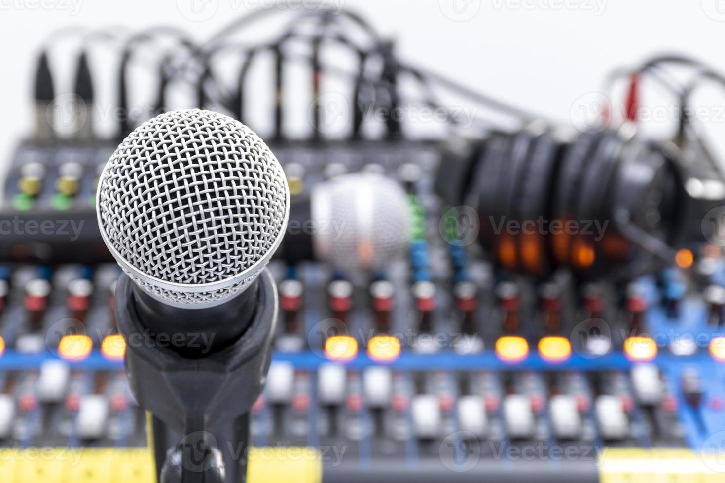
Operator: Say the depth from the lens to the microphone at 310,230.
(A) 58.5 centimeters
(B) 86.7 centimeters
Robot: A
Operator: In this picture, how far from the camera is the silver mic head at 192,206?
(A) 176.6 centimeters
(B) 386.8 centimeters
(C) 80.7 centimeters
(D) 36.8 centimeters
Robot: D
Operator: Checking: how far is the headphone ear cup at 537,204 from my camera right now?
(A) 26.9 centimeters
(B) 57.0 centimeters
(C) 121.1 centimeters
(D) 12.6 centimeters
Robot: B
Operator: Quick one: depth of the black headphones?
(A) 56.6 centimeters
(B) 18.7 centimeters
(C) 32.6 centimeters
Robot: A
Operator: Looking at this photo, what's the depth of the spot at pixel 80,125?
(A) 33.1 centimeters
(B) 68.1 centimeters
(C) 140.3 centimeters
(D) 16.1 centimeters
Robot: B
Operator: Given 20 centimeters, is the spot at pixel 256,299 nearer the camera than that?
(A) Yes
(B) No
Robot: B
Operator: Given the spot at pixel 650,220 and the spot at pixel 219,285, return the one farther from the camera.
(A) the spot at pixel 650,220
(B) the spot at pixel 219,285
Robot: A
